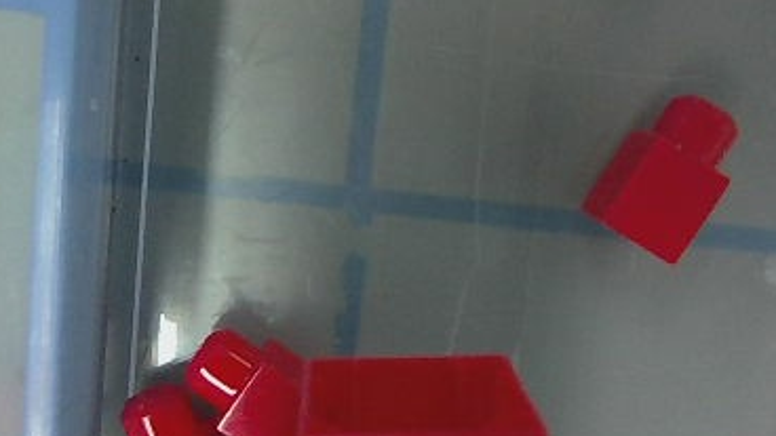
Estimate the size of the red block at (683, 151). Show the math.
True span ≈ 5.6 cm
Endpoints: (627, 237), (715, 105)
Span in pixels = √((715 − 627)² + (237 − 105)²) = 159 px
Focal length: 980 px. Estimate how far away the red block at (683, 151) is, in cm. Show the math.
Distance = focal length × true span / span in pixels = 980 × 5.6 / 159 = 34.5 cm
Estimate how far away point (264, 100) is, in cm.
37.0
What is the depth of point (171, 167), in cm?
37.3
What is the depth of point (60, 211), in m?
0.341
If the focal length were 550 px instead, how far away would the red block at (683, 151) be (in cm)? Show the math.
Distance = focal length × true span / span in pixels = 550 × 5.6 / 159 = 19.4 cm
